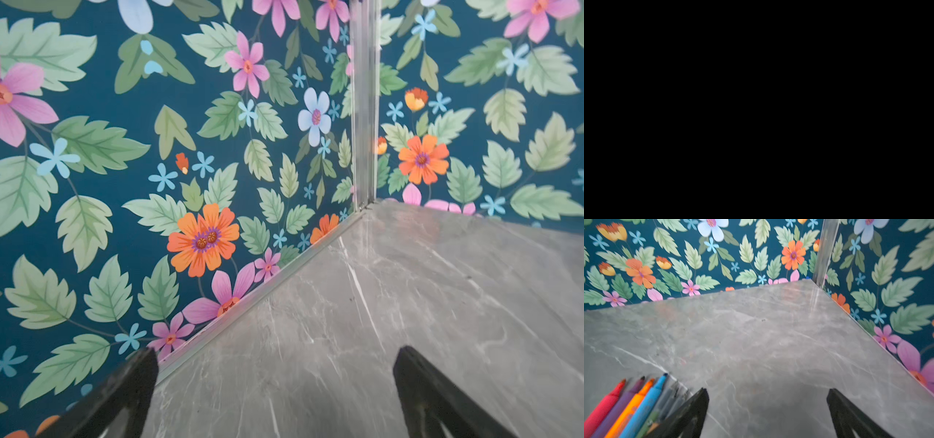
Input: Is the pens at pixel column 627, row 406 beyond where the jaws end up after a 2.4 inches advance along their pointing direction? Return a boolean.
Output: False
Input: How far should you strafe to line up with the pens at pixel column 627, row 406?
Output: Left: 7.6 inches
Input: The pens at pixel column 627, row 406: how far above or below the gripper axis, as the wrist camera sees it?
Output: Down: 3.4 inches
